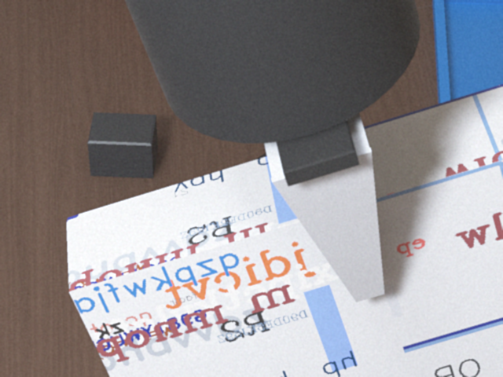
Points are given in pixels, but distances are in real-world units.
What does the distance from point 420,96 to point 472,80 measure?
0.111 feet

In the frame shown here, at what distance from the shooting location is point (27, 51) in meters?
1.04

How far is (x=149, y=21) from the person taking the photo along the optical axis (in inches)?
18.04

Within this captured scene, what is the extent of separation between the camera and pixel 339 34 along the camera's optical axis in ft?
1.49

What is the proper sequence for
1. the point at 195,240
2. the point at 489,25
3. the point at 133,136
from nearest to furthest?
the point at 195,240
the point at 133,136
the point at 489,25

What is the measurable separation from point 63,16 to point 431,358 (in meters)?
0.55

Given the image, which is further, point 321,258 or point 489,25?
point 489,25

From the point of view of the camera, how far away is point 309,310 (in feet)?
1.80

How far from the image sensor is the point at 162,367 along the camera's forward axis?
1.822ft

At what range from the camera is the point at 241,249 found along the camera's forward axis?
53.0 centimetres

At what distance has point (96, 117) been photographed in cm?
95.1

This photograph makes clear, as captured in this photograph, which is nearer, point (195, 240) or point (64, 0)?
point (195, 240)

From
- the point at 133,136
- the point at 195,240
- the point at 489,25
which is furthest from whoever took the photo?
the point at 489,25

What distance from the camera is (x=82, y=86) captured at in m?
1.01

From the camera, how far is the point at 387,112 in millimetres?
995

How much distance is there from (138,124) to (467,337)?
0.42 meters

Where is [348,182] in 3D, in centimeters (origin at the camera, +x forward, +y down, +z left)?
(48.0, -0.2, -2.8)

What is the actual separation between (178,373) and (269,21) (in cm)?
15.9

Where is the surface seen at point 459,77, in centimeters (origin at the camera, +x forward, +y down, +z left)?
(101.4, -6.7, -12.5)

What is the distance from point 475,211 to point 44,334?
1.267 feet

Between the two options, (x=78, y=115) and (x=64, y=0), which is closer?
(x=78, y=115)

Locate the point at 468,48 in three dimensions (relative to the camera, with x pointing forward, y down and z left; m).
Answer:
(1.034, -0.086, -0.133)

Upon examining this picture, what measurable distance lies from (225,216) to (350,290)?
4.7cm
